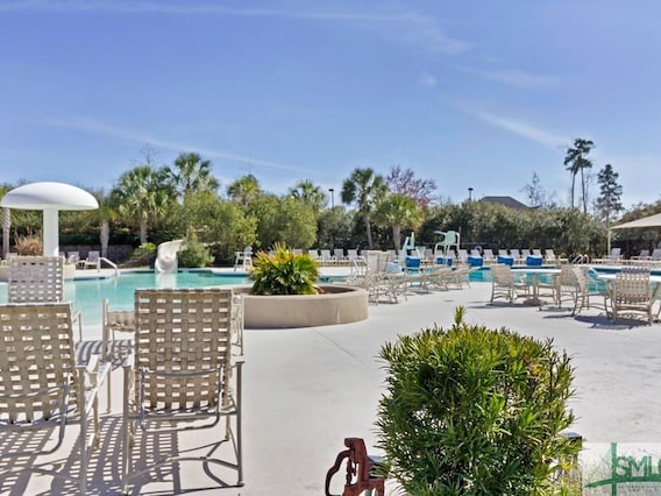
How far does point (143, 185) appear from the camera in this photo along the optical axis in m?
29.6

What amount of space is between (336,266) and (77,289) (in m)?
13.4

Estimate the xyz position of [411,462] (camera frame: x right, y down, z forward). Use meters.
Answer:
(0.27, 0.72, 1.77)

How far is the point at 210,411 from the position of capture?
122 inches

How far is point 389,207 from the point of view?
1185 inches

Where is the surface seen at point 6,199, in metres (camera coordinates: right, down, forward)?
(-8.15, -1.22, 13.45)

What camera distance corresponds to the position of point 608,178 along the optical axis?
211ft

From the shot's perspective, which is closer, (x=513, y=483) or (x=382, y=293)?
(x=513, y=483)

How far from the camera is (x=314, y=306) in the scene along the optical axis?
27.7 ft

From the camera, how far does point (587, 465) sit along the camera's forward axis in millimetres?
2594

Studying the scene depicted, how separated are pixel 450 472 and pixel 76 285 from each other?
18718 mm

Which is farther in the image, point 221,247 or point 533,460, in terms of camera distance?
point 221,247

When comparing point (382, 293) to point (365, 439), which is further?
point (382, 293)

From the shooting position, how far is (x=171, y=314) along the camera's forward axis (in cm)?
308

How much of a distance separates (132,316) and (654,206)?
36.0 meters

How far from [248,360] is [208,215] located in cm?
2130

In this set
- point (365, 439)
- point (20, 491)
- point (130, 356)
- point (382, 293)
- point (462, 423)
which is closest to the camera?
point (462, 423)

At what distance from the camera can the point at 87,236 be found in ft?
100

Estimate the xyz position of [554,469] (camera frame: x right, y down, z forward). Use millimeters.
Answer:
(740, 732, 1746)

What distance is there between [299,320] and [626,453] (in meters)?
5.86

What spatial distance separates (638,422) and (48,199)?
43.9 feet

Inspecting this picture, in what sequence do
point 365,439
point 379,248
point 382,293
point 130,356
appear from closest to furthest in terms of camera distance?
point 365,439, point 130,356, point 382,293, point 379,248

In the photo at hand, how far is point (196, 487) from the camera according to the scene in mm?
2938
